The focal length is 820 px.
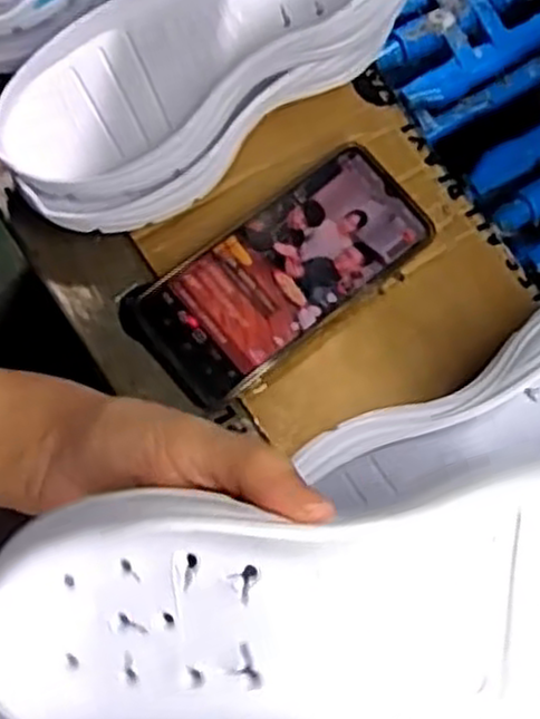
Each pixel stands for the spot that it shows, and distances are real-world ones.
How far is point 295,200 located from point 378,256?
5.8cm

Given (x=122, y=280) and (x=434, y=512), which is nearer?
(x=434, y=512)

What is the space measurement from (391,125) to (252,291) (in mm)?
139

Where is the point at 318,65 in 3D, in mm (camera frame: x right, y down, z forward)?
(29, -162, 468)

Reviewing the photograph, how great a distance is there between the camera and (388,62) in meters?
0.569

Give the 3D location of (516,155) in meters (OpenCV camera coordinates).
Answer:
(0.165, -0.135, 0.544)

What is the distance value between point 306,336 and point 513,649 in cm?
23.7

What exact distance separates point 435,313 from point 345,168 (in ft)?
0.324

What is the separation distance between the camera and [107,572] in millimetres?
254

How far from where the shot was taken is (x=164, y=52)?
0.465 meters

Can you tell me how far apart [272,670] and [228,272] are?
26.0 cm

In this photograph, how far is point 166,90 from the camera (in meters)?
0.461

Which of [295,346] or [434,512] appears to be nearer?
[434,512]

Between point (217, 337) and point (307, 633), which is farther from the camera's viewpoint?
point (217, 337)

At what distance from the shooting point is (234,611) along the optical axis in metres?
0.249

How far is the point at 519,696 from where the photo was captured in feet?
0.823

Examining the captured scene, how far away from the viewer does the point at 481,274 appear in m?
0.479

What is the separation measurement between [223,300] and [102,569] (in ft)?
0.743

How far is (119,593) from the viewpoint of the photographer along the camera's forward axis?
254 mm

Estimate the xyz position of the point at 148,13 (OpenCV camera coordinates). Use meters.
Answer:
(-0.063, -0.185, 0.466)

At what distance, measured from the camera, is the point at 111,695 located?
0.252 m
